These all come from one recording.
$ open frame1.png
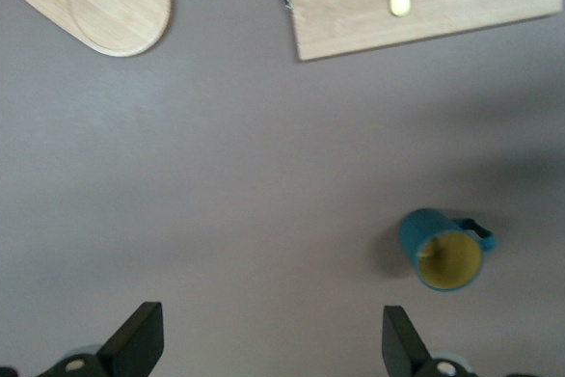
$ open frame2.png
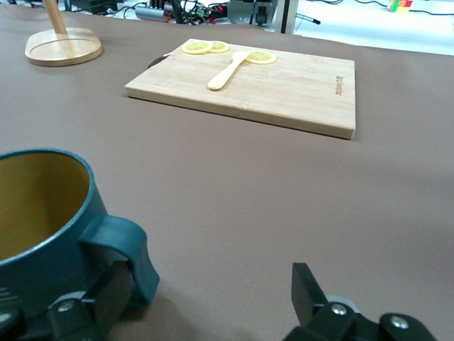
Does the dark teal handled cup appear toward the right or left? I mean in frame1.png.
right
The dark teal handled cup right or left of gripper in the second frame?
left
